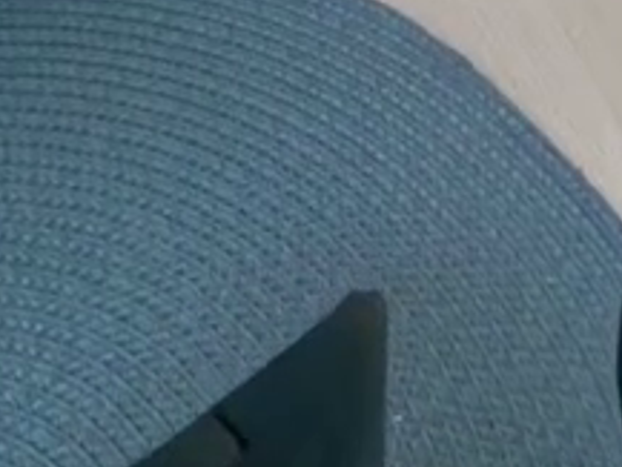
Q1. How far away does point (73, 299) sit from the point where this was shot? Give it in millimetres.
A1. 225

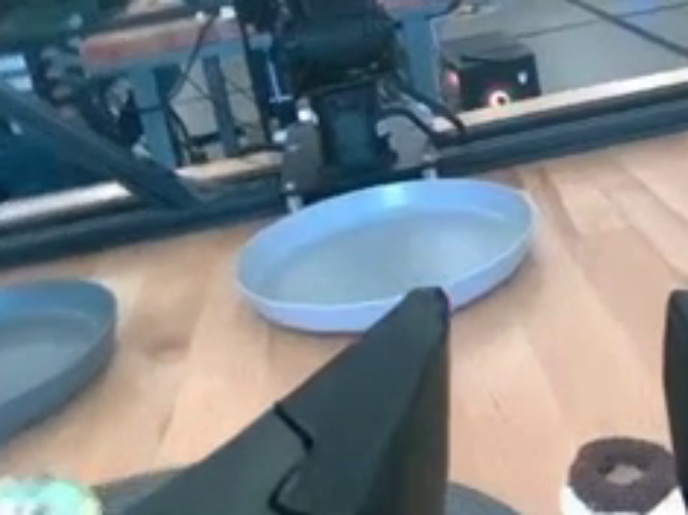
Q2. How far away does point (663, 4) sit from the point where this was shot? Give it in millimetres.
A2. 3972

